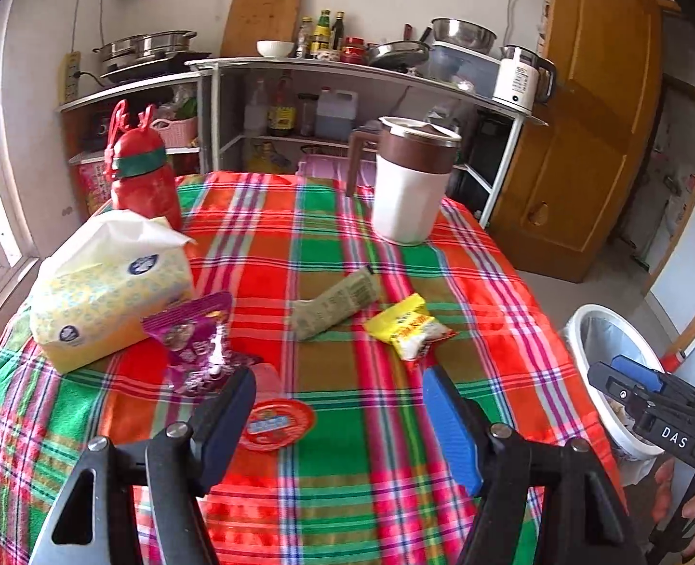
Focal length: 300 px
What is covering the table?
The table is covered with a brightly coloured plaid cloth.

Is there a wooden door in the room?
Yes, there is a brown wooden door in the background.

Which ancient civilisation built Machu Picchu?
The Inca

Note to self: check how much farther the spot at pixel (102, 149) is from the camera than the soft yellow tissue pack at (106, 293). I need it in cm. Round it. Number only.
66

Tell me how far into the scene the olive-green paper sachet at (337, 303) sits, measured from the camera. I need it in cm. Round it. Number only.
23

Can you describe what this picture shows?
A gripper reaches over a table holding small packets, a pack of tissues, a red bottle and a white and brown pitcher, with kitchen shelves behind.

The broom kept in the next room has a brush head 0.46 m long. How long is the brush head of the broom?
0.46 m

